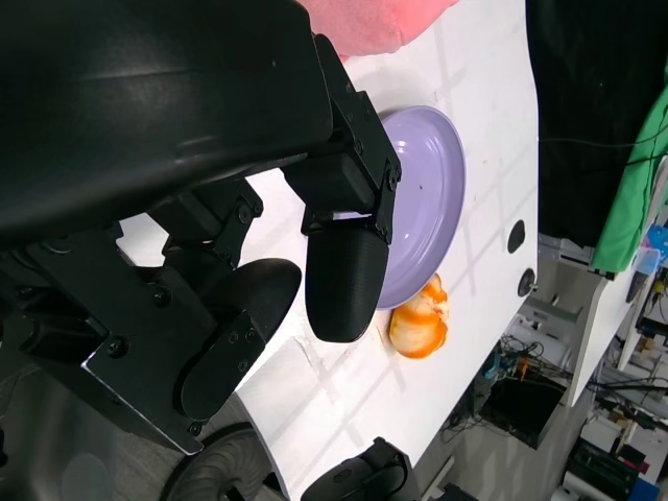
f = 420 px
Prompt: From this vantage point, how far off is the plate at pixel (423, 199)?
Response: roughly 44.0 centimetres

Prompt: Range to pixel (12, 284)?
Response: roughly 7.1 centimetres

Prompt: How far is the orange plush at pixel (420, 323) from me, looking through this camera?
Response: roughly 46.0 centimetres

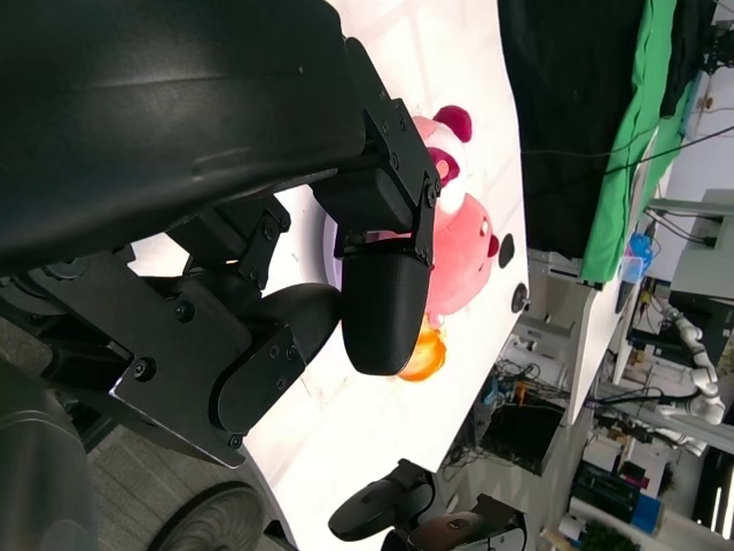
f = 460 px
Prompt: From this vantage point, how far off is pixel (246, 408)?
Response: roughly 10.0 centimetres

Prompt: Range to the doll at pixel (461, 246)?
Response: roughly 37.4 centimetres

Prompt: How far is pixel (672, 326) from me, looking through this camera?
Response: roughly 219.9 centimetres

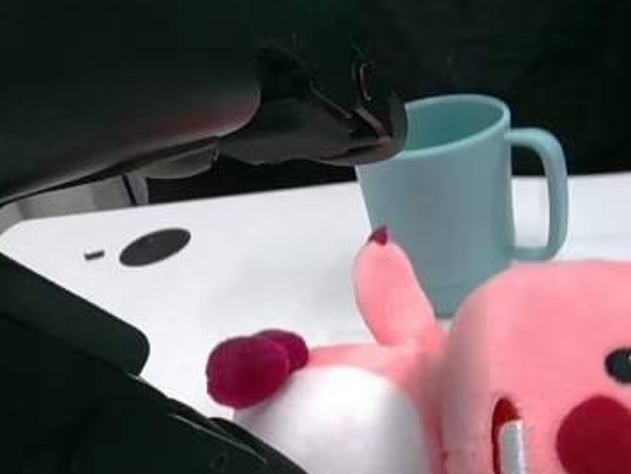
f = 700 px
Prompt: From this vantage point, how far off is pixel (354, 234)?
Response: roughly 44.3 centimetres

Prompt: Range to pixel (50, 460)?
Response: roughly 9.2 centimetres

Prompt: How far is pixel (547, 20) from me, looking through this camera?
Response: roughly 78.1 centimetres

